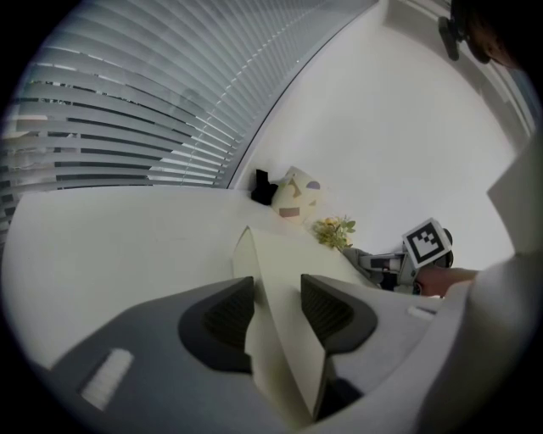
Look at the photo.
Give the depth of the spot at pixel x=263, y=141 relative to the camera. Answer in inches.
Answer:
16.2 inches.
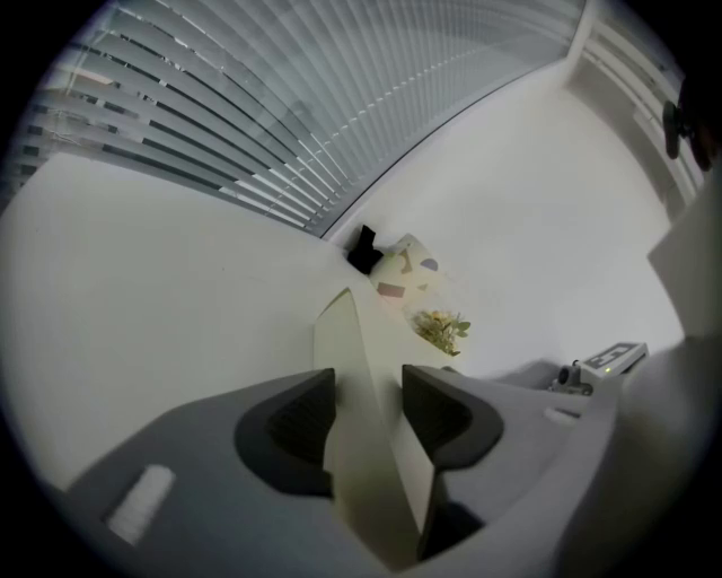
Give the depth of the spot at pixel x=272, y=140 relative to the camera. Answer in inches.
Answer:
7.7 inches.
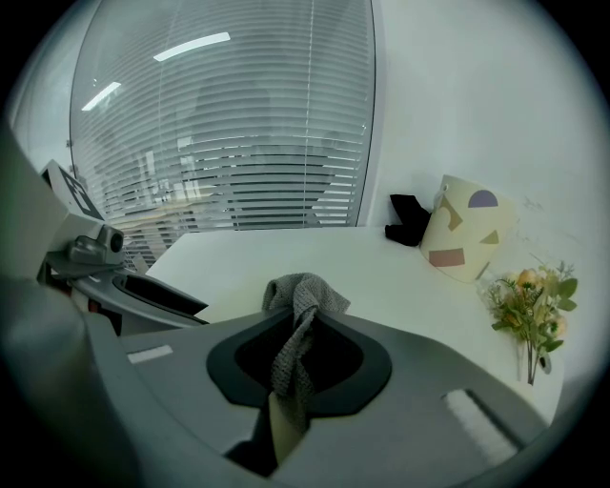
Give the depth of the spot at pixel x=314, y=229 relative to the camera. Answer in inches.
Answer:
15.0 inches.
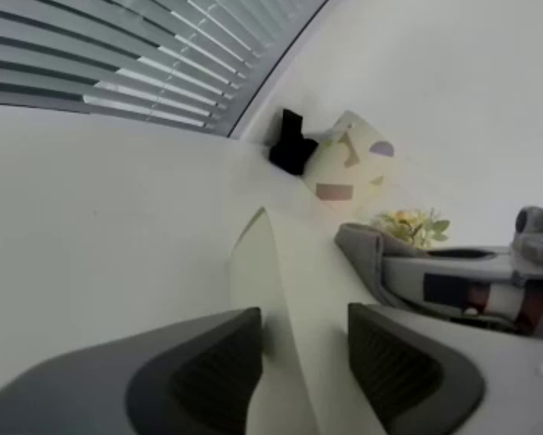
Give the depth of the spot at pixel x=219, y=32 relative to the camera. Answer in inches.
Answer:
10.8 inches.
